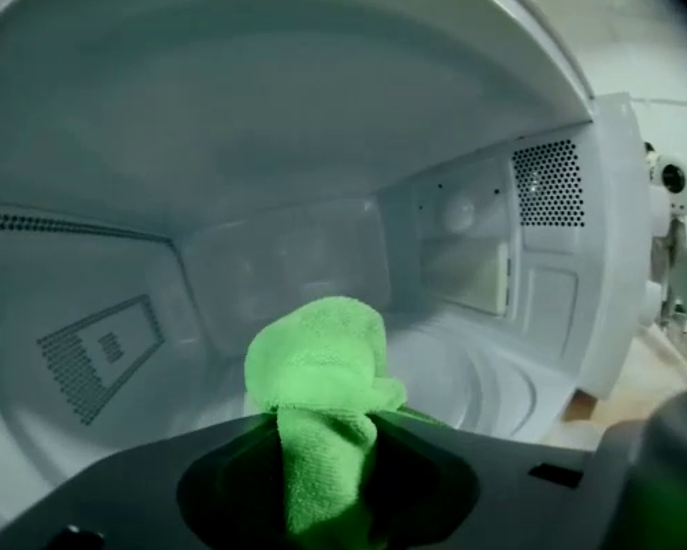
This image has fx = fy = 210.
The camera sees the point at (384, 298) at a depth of 34 centimetres.
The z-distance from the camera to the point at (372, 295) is 33 centimetres.
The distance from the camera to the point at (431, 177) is 22 centimetres.
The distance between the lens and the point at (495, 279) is 18 centimetres.
